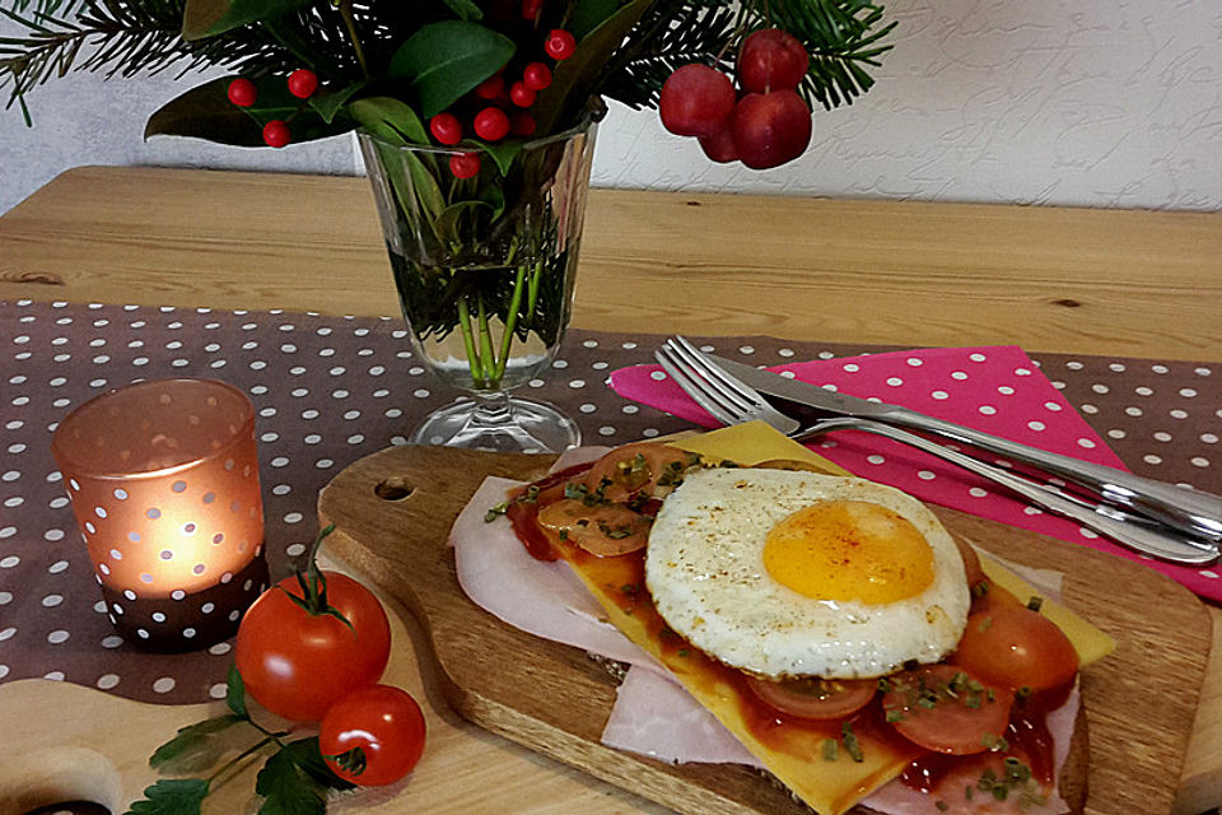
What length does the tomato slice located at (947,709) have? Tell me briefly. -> My estimate is 3.7 centimeters.
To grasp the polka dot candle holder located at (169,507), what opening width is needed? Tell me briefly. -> Something like 5.8 centimeters.
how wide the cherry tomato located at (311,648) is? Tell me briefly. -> 4.7 centimeters, roughly.
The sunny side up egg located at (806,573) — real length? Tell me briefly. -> 10.0 centimeters.
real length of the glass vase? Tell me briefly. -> I'd guess 10.5 centimeters.
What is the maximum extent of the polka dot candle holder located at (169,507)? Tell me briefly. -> Roughly 8.5 centimeters at its longest.
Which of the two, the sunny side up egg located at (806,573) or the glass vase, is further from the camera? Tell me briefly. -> The glass vase is the more distant one.
